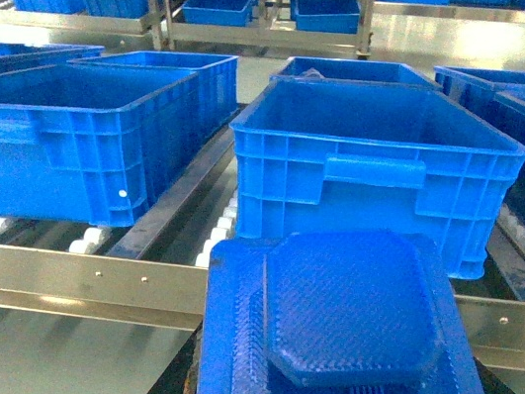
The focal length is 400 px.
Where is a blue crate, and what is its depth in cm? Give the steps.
Position in the image: (336, 156)
Edge pixels: (235, 144), (504, 195)
Size in pixels = sqrt((504 - 235)^2 + (195 - 144)^2) = 274 px
True size ≈ 29.5 cm
Depth = focal length * true size / size in pixels = 400 * 29.5 / 274 = 43.1 cm
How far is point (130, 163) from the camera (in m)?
0.532
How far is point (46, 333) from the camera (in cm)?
81.6
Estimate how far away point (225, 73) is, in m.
1.089
